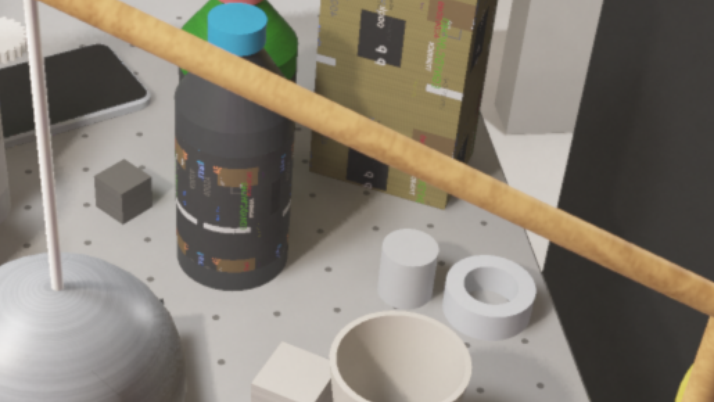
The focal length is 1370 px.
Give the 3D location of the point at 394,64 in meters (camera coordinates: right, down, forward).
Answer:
(0.022, -0.080, 0.804)

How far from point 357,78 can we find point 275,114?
0.359 feet

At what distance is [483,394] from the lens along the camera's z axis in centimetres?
74.0

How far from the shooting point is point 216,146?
2.367ft

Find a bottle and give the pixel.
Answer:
(232, 168)

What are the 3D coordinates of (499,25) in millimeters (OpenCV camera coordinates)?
(247, -303, 2362)

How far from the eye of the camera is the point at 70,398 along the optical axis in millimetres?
335

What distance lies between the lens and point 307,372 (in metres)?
0.697

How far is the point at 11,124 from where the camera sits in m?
0.878

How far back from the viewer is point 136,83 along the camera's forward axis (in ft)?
3.024

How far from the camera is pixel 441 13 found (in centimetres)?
77.2

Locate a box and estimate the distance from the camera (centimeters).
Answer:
[406,29], 78.7 centimeters

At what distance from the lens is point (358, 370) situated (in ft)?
2.227
